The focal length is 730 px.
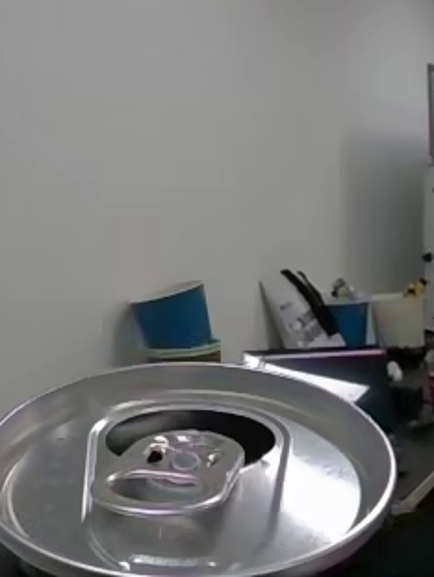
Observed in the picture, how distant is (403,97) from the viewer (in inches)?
144.04

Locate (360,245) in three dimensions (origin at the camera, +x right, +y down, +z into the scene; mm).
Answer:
(614, -177, 3191)

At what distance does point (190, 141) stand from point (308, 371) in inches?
31.15

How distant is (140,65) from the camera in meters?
1.990

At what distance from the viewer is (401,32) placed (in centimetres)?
367.6

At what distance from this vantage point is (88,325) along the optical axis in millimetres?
1792

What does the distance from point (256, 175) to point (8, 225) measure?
1.089m

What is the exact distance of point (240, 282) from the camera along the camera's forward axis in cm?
238.4

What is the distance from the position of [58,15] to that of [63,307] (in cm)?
68.9

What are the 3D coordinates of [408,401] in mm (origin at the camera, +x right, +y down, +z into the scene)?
(499, 298, 1911)

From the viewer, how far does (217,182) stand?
228.4 cm

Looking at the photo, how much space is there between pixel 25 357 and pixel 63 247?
28.4cm

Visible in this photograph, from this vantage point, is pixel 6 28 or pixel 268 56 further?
pixel 268 56

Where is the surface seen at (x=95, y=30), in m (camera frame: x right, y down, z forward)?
(-0.305, -0.642, 1.854)

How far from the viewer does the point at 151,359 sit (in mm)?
1902

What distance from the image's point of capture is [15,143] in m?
1.623

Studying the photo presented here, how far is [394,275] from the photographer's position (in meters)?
3.524

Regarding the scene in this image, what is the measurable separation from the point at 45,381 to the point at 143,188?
0.613 m

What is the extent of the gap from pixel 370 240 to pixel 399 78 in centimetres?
90.6
